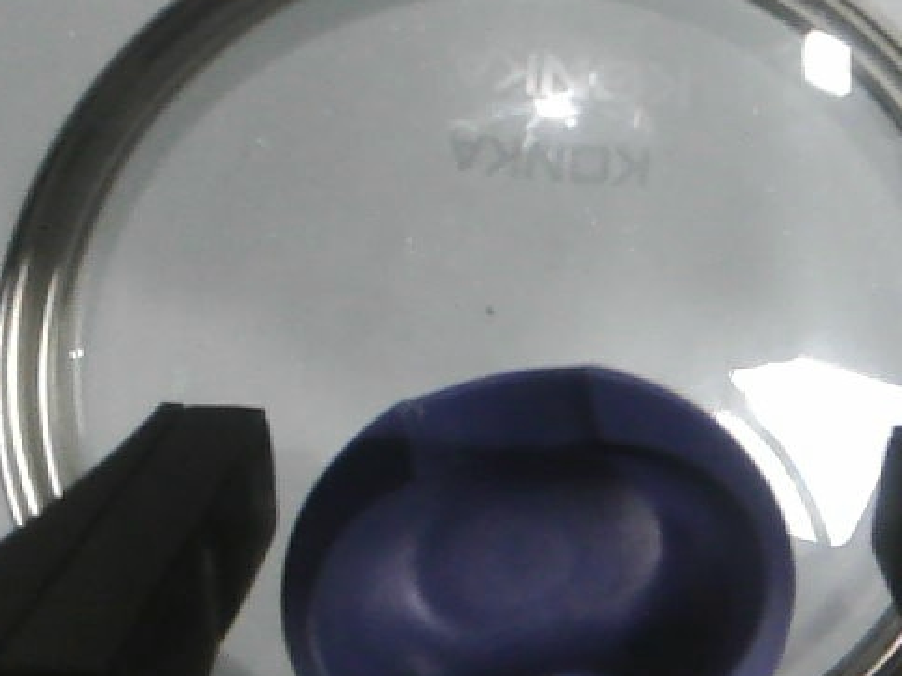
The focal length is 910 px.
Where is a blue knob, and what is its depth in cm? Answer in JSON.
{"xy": [539, 580], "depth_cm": 11.7}
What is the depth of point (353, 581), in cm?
11.0
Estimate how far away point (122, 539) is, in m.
0.080
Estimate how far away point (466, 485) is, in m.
0.112
